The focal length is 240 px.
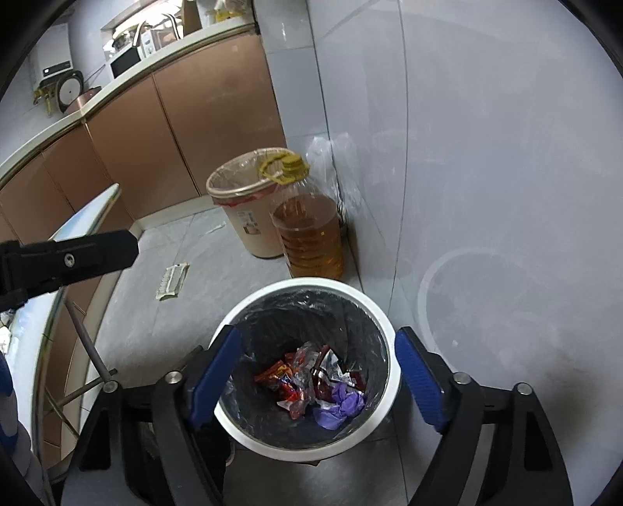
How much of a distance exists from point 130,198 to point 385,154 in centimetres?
124.6

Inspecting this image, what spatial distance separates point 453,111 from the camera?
0.096 meters

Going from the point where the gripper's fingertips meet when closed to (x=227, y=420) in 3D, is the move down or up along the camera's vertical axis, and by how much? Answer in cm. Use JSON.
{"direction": "down", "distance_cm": 14.5}

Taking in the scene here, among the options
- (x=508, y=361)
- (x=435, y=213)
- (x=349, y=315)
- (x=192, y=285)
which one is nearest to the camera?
(x=508, y=361)

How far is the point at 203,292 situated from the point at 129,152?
0.764m

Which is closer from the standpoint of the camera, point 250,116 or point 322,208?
point 322,208

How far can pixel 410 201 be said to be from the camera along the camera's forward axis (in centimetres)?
19.9

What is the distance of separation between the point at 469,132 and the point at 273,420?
394 mm

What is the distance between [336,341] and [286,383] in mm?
115

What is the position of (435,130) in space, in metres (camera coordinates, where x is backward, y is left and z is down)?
(-0.121, -0.074, -0.085)

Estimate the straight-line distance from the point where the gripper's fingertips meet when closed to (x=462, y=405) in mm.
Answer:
86

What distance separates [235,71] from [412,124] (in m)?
0.839

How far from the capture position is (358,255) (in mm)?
602

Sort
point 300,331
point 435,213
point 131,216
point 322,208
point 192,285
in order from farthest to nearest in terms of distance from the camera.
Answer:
point 131,216 > point 192,285 > point 322,208 > point 300,331 > point 435,213

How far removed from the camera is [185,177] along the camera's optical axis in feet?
2.971

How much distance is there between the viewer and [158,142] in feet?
2.468

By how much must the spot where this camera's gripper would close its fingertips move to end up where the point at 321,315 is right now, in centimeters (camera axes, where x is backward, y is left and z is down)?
(-24.0, -0.5, 4.2)

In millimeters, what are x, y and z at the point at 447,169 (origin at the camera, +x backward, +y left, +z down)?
(-123, -80, -58)

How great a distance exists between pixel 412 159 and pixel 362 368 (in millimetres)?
330

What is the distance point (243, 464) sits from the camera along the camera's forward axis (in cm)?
36.2

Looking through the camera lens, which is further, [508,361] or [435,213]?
[435,213]

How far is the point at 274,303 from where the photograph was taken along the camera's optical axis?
1.150ft

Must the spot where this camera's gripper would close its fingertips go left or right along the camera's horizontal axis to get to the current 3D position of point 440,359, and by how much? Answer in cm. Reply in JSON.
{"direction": "right", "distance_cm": 4.9}

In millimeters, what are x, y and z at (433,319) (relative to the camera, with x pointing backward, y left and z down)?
(-189, -101, 47)

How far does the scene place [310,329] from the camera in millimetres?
397

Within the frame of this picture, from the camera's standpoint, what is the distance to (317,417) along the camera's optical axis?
0.354 meters

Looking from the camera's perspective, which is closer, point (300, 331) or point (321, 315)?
point (321, 315)
